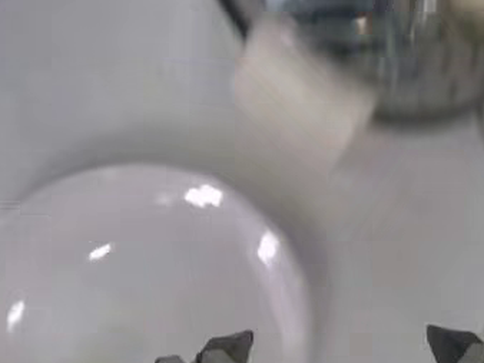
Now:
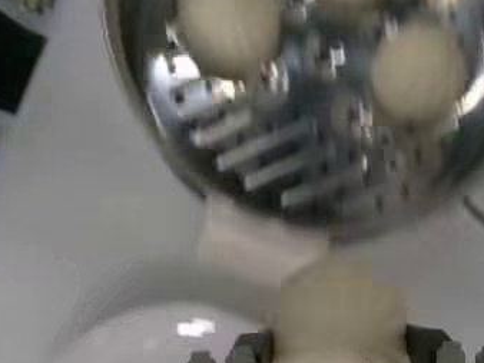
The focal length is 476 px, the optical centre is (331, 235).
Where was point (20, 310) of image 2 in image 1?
[3, 145]
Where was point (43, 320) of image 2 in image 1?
[27, 161]
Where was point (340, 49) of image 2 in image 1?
out of view
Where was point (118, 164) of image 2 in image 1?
[139, 13]
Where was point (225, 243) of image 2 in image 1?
[265, 83]
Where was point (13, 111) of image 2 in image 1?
out of view
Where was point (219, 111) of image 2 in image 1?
out of view
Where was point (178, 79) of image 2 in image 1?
out of view
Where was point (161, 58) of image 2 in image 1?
out of view
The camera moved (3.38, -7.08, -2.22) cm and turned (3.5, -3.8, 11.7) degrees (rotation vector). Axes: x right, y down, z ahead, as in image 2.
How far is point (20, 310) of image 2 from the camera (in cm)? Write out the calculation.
In image 1: (3, 145)
Lens distortion: small
Corrected for the turn = (3, 145) rotated by (-3.5, 3.8, -11.7) degrees = (41, 240)
Parallax in y = 240 - 310 = -70 px
Pixels from centre = 240 - 235 = 5 px
Depth = (focal length * move down - pixels from centre * move ahead) / parallax = (476 * (-7.08) - 5 * (-2.22)) / (-70) = (-3370.08 - (-11.1)) / (-70) = -3358.98 / (-70) = 48.0 cm
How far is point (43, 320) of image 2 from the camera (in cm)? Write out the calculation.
In image 1: (27, 161)
Lens distortion: small
Corrected for the turn = (27, 161) rotated by (-3.5, 3.8, -11.7) degrees = (65, 250)
Parallax in y = 250 - 320 = -70 px
Pixels from centre = 250 - 235 = 15 px
Depth = (focal length * move down - pixels from centre * move ahead) / parallax = (476 * (-7.08) - 15 * (-2.22)) / (-70) = (-3370.08 - (-33.3)) / (-70) = -3336.78 / (-70) = 47.7 cm
